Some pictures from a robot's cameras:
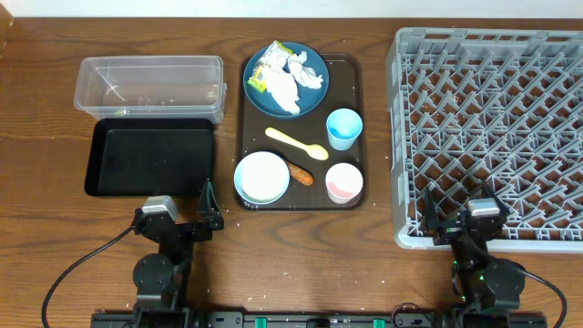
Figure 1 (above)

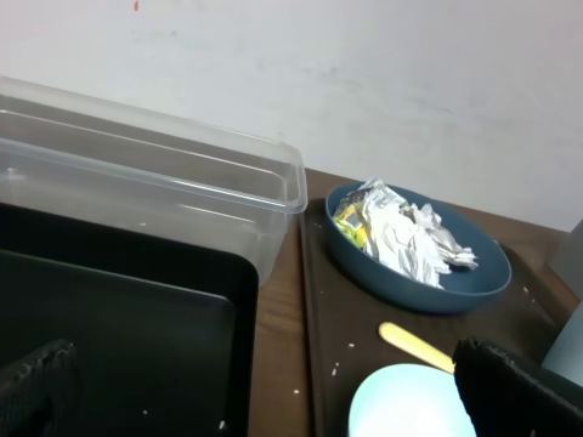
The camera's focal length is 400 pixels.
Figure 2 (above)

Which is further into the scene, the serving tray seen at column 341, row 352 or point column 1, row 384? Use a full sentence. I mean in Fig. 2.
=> Checking the serving tray seen at column 341, row 352 against point column 1, row 384, the farther from the camera turns out to be the serving tray seen at column 341, row 352.
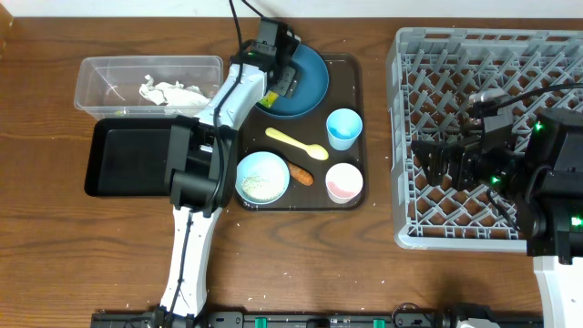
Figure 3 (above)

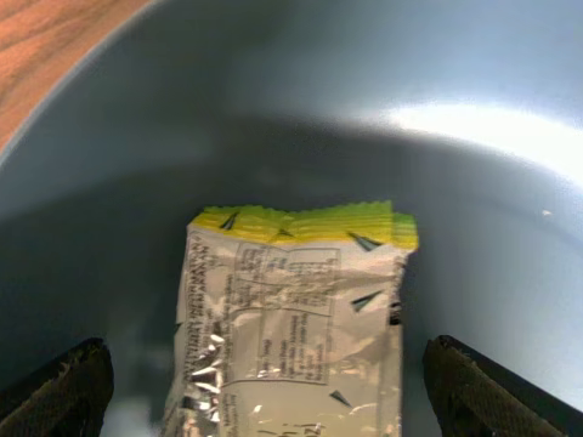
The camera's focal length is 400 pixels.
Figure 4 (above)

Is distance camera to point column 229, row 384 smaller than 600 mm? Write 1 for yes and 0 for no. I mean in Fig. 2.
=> 1
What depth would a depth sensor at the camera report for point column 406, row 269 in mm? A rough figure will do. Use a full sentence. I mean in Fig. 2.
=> From where the picture was taken, point column 406, row 269 is about 410 mm away.
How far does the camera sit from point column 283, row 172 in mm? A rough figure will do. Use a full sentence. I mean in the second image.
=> Point column 283, row 172 sits 411 mm from the camera.
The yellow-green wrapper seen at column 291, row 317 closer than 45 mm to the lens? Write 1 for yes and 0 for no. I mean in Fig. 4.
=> 0
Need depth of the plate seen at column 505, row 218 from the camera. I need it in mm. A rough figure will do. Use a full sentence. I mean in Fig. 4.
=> The picture puts the plate seen at column 505, row 218 at a depth of 100 mm.
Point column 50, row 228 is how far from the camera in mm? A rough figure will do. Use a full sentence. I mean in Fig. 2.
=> Point column 50, row 228 is at a depth of 309 mm.
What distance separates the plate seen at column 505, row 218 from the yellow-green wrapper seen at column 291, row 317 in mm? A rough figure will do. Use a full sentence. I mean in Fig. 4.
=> The straight-line distance between the plate seen at column 505, row 218 and the yellow-green wrapper seen at column 291, row 317 is 58 mm.
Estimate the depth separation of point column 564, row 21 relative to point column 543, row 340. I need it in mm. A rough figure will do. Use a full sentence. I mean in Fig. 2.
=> Compared with point column 543, row 340, point column 564, row 21 is farther from the lens by 124 mm.
